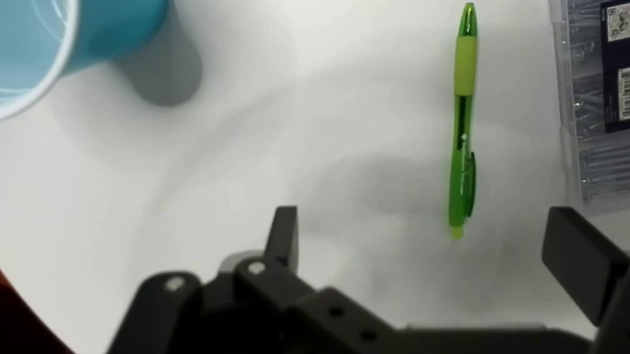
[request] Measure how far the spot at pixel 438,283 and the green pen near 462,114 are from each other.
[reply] 0.112 metres.
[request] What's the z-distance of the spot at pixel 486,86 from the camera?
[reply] 0.249 metres.
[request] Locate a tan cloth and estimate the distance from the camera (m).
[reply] No tan cloth visible.
